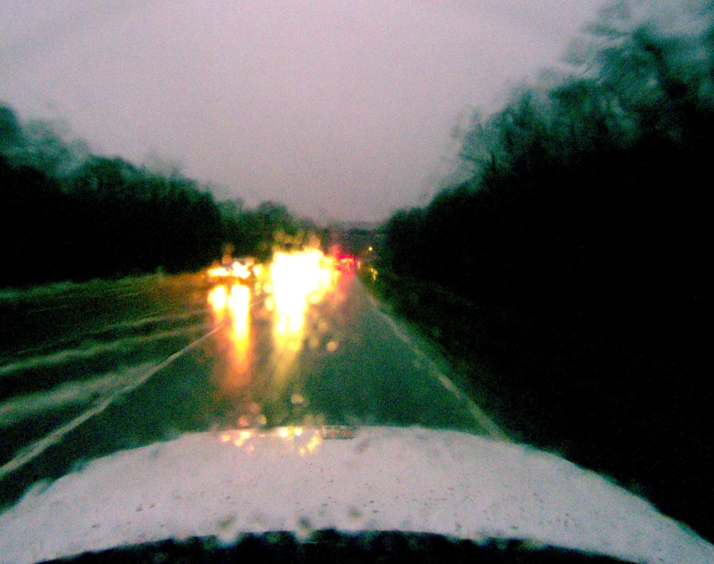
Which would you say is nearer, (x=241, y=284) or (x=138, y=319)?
(x=138, y=319)

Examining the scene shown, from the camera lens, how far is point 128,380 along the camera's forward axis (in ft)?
19.0

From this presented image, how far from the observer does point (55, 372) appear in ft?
20.6

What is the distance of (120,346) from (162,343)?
2.66 ft

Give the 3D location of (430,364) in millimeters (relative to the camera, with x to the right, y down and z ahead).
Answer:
(1000, 1132, 6646)

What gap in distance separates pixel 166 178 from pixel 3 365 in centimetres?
3927

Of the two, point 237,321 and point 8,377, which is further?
point 237,321

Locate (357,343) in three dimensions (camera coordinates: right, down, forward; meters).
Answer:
(-0.02, 1.05, 8.10)

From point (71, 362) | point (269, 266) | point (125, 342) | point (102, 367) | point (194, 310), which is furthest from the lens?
point (269, 266)

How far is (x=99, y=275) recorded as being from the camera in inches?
1109

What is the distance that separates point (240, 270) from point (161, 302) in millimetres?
5137

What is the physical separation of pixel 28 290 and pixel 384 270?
1845 cm

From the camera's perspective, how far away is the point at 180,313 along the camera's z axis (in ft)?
39.2

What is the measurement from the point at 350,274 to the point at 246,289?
12.2 meters

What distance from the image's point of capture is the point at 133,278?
30.3 meters

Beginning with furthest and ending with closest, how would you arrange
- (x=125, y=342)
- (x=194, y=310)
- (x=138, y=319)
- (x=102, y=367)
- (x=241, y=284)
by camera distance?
(x=241, y=284) > (x=194, y=310) > (x=138, y=319) > (x=125, y=342) > (x=102, y=367)

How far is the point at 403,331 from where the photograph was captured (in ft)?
30.5

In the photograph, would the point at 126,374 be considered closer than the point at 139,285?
Yes

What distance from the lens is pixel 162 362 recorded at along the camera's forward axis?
6.38m

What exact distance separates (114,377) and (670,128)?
34.6 ft

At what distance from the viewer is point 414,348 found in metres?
7.71

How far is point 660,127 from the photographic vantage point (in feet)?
30.7

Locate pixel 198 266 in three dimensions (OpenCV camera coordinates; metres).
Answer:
(-15.52, -1.54, 43.10)
